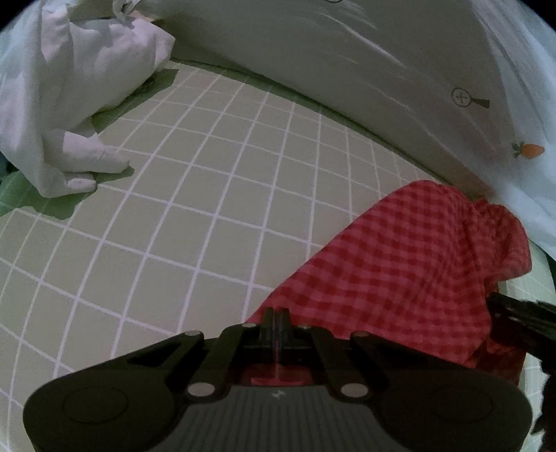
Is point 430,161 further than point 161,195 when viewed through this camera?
Yes

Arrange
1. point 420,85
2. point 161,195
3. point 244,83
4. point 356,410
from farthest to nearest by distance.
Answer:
point 244,83
point 420,85
point 161,195
point 356,410

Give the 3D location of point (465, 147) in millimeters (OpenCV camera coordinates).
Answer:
(253, -145, 259)

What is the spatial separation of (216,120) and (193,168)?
0.080 metres

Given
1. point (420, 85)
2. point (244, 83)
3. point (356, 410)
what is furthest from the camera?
point (244, 83)

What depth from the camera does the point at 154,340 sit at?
13.9 cm

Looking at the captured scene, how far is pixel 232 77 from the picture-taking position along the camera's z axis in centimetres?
29.9

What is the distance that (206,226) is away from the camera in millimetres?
184

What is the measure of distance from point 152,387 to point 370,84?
33.4 cm

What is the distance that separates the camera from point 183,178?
19.8 centimetres

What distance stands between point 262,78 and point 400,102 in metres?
0.195

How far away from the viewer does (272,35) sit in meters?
0.227

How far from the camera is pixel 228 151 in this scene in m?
0.226

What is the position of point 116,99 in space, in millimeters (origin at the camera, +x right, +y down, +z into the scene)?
(-169, -166, 203)

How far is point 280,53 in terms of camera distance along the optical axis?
25.2 cm

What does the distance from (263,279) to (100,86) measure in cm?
23.6

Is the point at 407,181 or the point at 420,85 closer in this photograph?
the point at 420,85

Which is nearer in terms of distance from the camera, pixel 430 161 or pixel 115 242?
pixel 115 242

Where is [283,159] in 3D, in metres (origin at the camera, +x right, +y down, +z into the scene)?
(0.007, -0.093, 0.239)

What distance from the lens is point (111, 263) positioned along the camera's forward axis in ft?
0.497

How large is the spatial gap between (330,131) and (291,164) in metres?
0.098

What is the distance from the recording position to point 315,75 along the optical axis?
267 mm

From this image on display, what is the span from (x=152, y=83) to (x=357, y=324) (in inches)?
13.69
